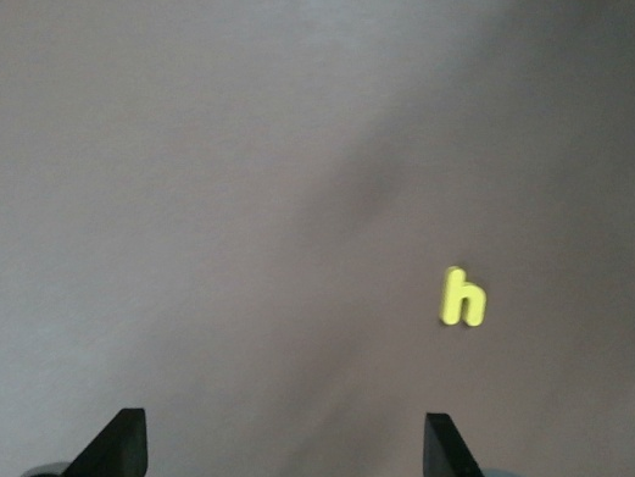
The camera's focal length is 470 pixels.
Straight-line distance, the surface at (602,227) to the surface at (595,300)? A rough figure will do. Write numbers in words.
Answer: five centimetres
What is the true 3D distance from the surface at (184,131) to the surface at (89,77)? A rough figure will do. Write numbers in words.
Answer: six centimetres
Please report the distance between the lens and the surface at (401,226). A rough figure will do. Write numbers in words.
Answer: twenty-eight centimetres
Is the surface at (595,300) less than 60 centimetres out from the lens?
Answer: yes
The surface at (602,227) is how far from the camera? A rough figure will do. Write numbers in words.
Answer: twenty-nine centimetres
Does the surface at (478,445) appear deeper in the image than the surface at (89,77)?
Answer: yes
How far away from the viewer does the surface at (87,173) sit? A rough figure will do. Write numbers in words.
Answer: twenty-six centimetres
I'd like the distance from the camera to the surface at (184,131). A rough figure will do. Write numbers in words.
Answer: twenty-six centimetres
